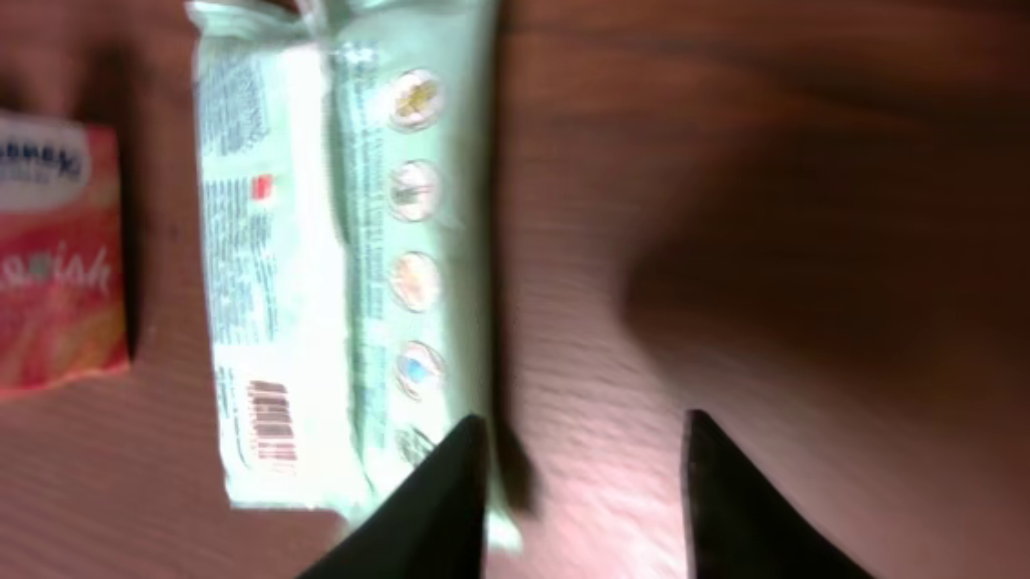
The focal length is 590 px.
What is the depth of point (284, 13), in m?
0.153
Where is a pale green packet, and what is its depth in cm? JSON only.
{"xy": [414, 13], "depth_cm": 12.7}
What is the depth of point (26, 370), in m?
0.154
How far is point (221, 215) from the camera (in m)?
0.142
